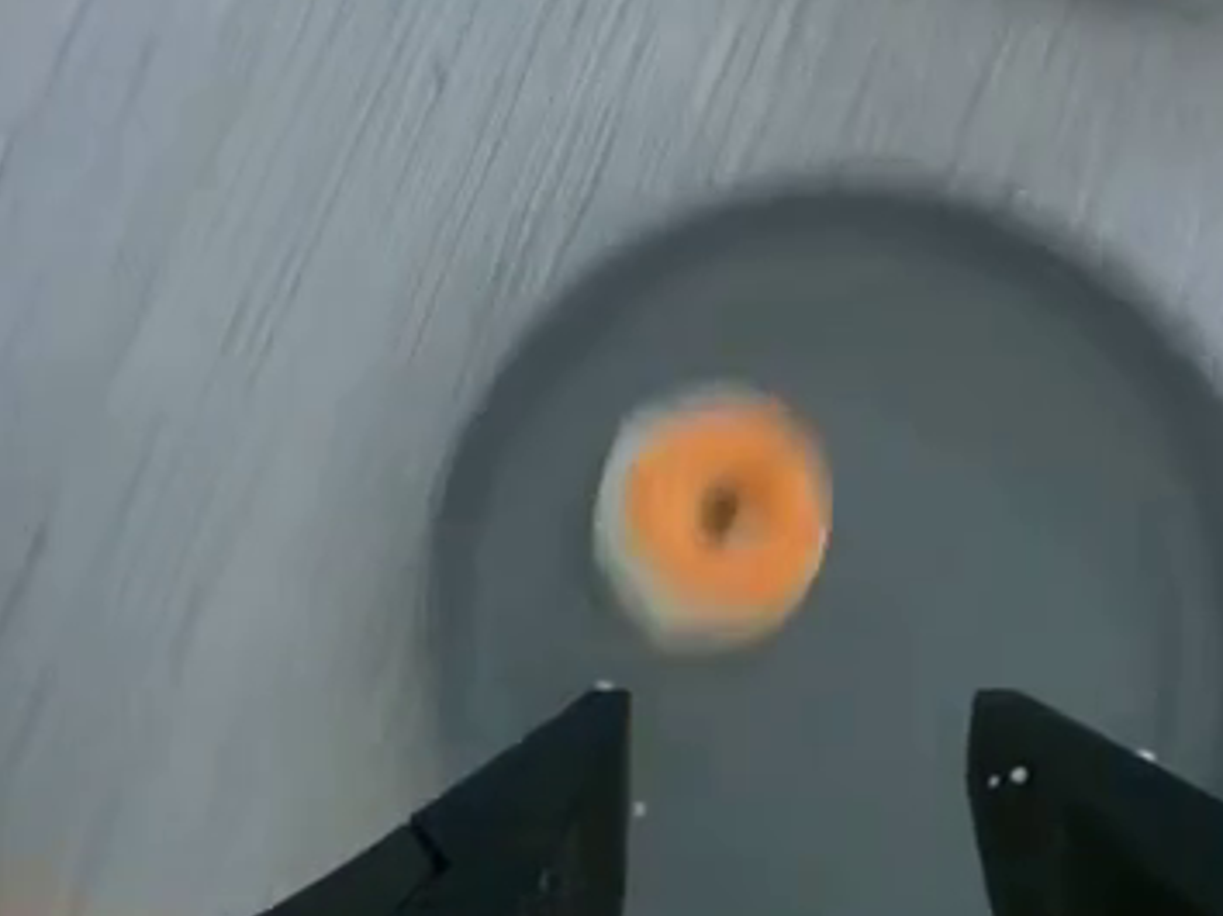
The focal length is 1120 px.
In the wrist camera image, does the dark grey plate located at column 1055, row 565 need to be moved right or left to be at the orange mini donut located at column 709, row 520? Format: JSON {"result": "left"}
Is the width of the orange mini donut located at column 709, row 520 shorter than 120 mm? Format: JSON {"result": true}
